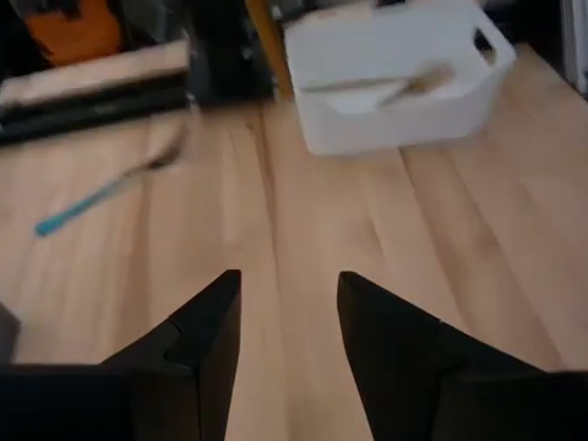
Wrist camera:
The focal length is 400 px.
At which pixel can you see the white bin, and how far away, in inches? x=393, y=74, 18.0 in
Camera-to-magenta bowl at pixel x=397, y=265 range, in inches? I don't see the magenta bowl anywhere in the frame.
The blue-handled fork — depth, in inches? 16.9 in from the camera.
